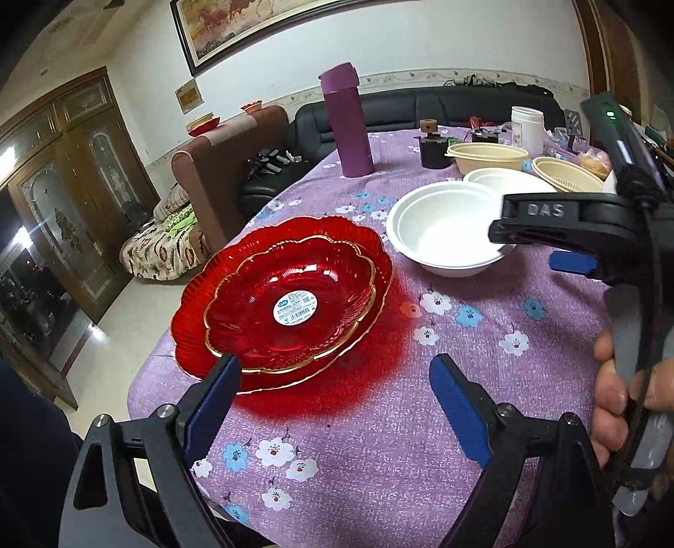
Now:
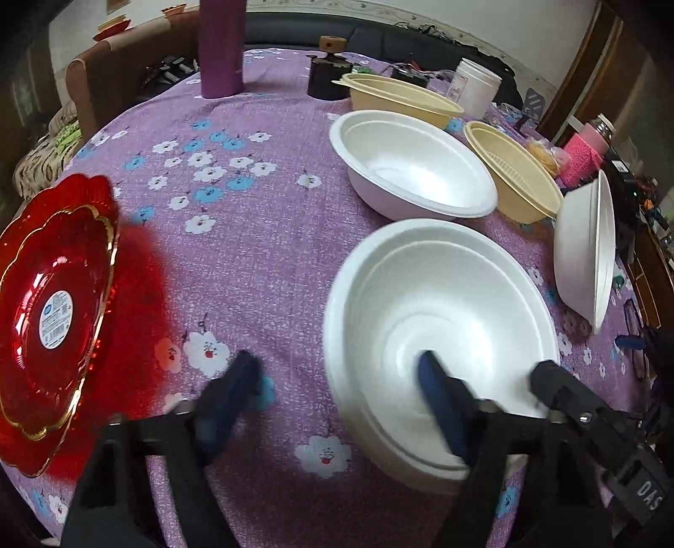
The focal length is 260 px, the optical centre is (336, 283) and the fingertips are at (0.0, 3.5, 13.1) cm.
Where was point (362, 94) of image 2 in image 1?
[464, 160]
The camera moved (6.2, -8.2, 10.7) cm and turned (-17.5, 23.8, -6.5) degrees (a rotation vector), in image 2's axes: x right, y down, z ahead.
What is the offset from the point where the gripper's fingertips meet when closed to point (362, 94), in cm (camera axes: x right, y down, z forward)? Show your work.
Same point in image 1: (464, 160)
Lens distortion: too large to triangulate
Depth ≈ 20.7 cm
Right of the camera ≈ 2.6 cm
Down from the camera ≈ -18.8 cm
From the fingertips = (right, down, depth) − fingertips = (2.6, -18.8, 20.7) − (0.0, 3.5, 13.1) = (2.6, -22.3, 7.6) cm
Between the fingers? no
